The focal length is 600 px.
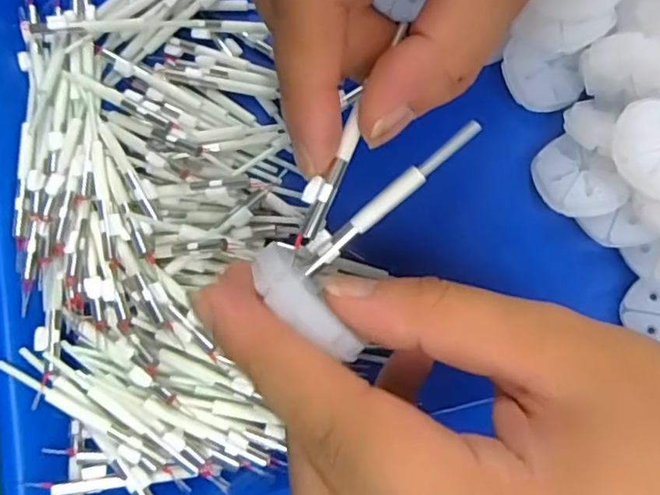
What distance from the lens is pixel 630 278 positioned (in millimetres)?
237

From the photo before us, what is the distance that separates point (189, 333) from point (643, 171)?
173 mm

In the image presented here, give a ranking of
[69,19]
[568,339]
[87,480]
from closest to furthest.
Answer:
[568,339] → [87,480] → [69,19]

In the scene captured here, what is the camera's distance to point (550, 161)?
23.7 centimetres

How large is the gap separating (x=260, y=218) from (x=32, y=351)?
9.4cm

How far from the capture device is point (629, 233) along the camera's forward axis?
22.4cm

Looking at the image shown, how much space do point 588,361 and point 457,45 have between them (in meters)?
0.086

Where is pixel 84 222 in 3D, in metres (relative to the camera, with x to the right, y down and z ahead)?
(-0.093, -0.011, 0.234)

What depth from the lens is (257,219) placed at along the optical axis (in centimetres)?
23.7

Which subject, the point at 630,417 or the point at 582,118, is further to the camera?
the point at 582,118

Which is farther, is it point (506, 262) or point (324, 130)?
point (506, 262)

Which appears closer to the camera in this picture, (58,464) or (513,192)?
(58,464)

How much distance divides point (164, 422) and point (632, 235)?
18.5 cm

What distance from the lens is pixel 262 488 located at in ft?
0.721

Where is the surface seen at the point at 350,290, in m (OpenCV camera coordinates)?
(0.006, 0.011, 0.162)

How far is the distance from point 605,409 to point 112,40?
23.3 cm

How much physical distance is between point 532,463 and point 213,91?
0.190 m

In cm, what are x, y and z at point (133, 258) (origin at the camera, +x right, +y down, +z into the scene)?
(-7.4, 0.3, 23.4)

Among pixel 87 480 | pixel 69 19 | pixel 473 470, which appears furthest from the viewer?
pixel 69 19

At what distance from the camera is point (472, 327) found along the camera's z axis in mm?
152

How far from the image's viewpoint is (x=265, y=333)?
141 mm

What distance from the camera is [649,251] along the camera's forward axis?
0.742 feet

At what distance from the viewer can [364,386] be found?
0.136 meters
